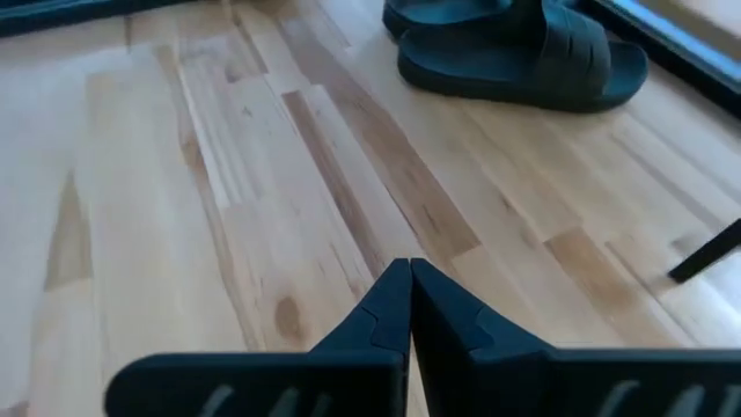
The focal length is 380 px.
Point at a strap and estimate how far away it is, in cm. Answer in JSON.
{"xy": [572, 67], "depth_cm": 34.5}
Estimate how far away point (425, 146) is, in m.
0.344
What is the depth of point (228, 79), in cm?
39.0
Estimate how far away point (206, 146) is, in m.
0.337
